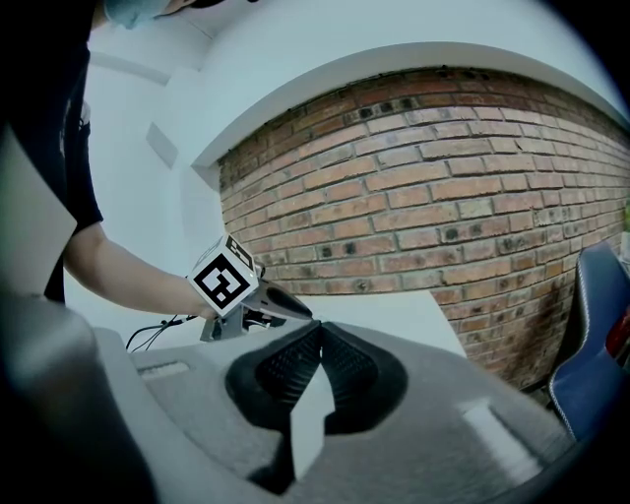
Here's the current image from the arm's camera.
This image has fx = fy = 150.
Seen from the camera, the point at (286, 321) lies at a depth of 20.5 cm.
From the look of it, the point at (346, 279) is 46.6 cm from the camera.
The estimated depth of the point at (354, 307) from the camera is 38.5 cm.
The camera is separated from the point at (328, 172) by 44.4 cm.
In this photo, of the point at (248, 156) and the point at (259, 273), the one closer to the camera is the point at (259, 273).
The z-distance from the camera to the point at (283, 188) is 51.9 cm.
Straight-line distance, the point at (259, 273) to the point at (283, 188): 39.7 cm.
